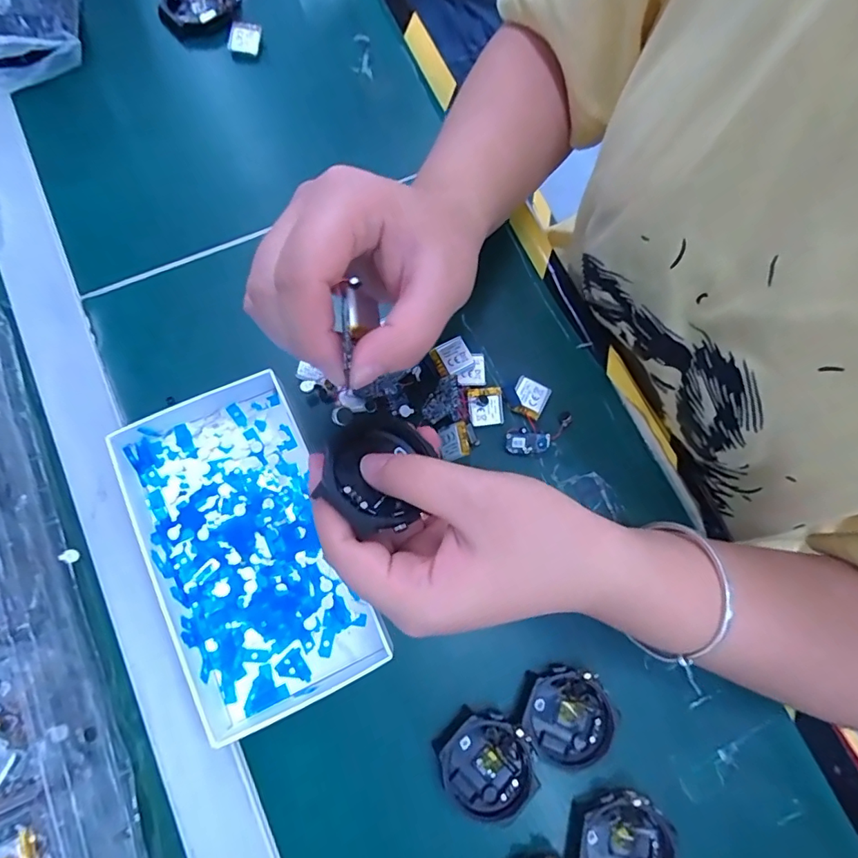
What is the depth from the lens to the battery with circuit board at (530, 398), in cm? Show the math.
Opposite edges: (537, 381), (521, 414)
Actual size parallel to the image plane: about 2.3 cm
Apparent size = sqrt((537 - 521)^2 + (414 - 381)^2) = 37 px
Focal length: about 490 px
Depth = focal length * actual size / apparent size = 490 * 2.3 / 37 = 30.5 cm
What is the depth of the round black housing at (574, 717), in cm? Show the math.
Opposite edges: (566, 665), (566, 769)
Actual size parallel to the image plane: about 5.8 cm
Apparent size = 769 - 665 = 104 px
Depth = focal length * actual size / apparent size = 490 * 5.8 / 104 = 27.3 cm
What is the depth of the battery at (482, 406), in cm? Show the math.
Opposite edges: (485, 386), (485, 427)
Actual size parallel to the image plane: about 2.5 cm
Apparent size = 427 - 386 = 41 px
Depth = focal length * actual size / apparent size = 490 * 2.5 / 41 = 29.9 cm
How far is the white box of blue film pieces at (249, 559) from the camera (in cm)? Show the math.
Opposite edges: (173, 405), (304, 708)
Actual size parallel to the image plane: about 18.4 cm
Apparent size = sqrt((304 - 173)^2 + (708 - 405)^2) = 330 px
Depth = focal length * actual size / apparent size = 490 * 18.4 / 330 = 27.3 cm
